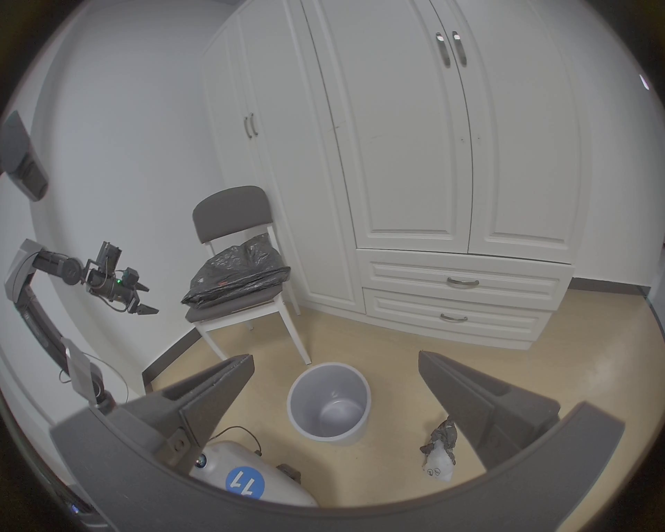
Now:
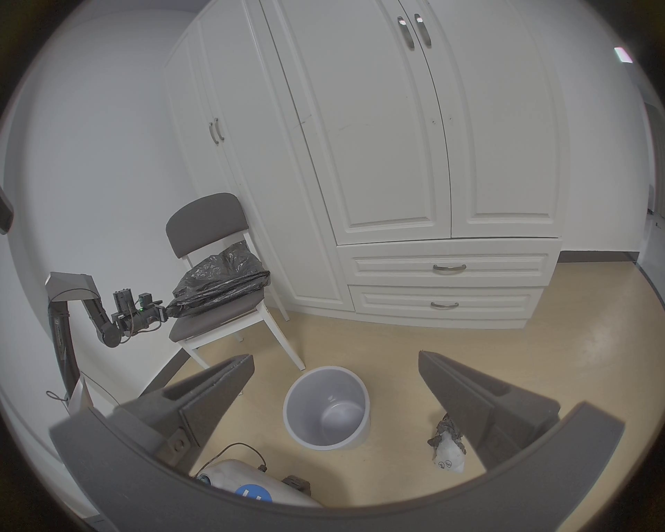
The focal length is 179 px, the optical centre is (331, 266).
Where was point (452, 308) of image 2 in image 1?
[461, 322]
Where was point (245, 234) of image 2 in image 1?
[269, 227]
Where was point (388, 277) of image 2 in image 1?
[402, 284]
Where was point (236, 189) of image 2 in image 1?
[264, 184]
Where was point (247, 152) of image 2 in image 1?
[279, 149]
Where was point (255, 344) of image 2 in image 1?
[264, 335]
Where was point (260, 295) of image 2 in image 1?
[279, 288]
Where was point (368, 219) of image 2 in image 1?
[389, 226]
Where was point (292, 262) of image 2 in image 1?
[311, 259]
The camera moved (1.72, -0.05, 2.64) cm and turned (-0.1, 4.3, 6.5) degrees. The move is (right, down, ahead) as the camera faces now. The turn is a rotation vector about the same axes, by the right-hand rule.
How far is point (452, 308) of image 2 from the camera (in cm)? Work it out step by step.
In image 1: (461, 322)
Lens distortion: too large to triangulate
Depth ≈ 62.1 cm
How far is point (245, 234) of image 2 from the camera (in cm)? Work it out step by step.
In image 1: (269, 227)
Lens distortion: small
Without the rotation = (269, 227) rotated by (0.1, -4.3, -6.5) degrees = (249, 234)
Shift in x = 249 - 245 = 4 px, too small to triangulate
Depth ≈ 78.9 cm
